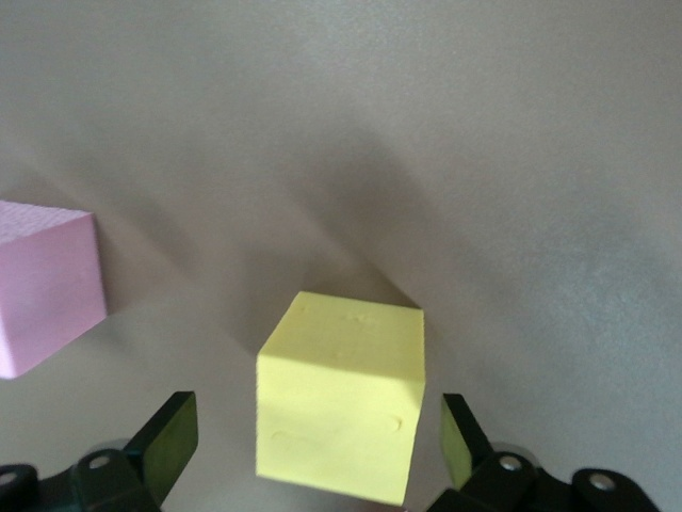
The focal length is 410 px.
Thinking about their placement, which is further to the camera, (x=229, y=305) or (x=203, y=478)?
(x=203, y=478)

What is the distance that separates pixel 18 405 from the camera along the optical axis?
0.271 metres

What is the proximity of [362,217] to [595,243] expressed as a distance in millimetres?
102

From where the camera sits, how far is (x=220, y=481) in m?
0.265

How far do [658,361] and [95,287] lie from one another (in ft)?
0.928

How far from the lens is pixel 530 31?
0.154 metres

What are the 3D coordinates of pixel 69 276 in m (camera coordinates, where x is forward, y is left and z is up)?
(0.200, 0.134, -0.008)

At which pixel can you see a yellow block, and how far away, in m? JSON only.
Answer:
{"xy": [341, 394], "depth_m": 0.153}

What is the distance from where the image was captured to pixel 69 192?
209 mm

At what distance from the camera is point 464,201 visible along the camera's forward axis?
7.09 inches

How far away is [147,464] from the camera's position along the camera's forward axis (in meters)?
0.114

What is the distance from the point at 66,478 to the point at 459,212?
6.42 inches

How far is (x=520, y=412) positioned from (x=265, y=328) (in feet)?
0.457

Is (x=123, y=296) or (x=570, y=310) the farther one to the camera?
(x=123, y=296)

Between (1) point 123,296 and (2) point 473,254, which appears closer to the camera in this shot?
(2) point 473,254

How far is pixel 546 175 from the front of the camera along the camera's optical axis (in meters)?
0.171

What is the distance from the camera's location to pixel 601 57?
0.154m

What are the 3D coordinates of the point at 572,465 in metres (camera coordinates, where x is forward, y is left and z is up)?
(0.218, -0.122, -0.109)
